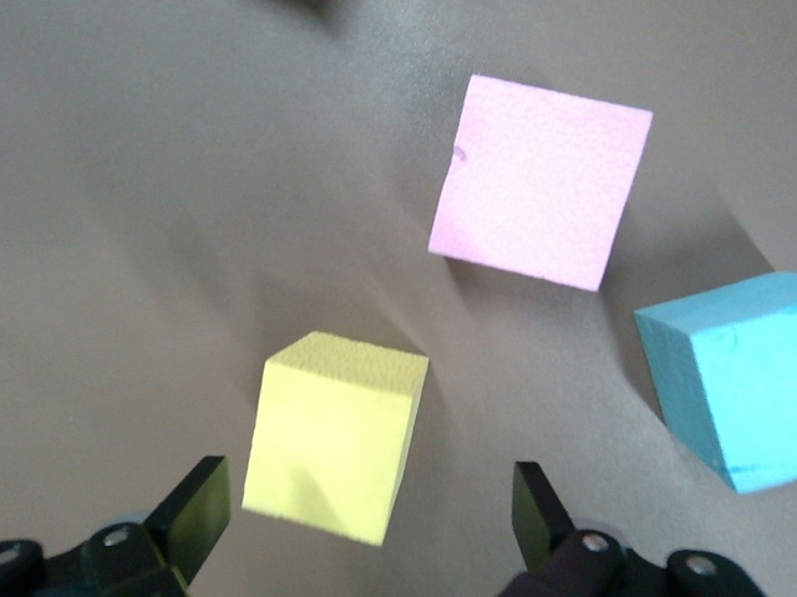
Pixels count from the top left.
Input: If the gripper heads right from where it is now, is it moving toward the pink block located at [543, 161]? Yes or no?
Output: yes
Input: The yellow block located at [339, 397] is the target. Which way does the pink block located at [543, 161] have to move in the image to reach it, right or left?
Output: left
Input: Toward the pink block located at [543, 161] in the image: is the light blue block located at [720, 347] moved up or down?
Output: up
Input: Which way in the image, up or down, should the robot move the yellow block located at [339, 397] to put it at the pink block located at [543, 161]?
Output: up
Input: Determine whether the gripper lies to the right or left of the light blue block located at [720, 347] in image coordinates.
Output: left
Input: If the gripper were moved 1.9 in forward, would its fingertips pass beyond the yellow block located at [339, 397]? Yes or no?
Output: yes
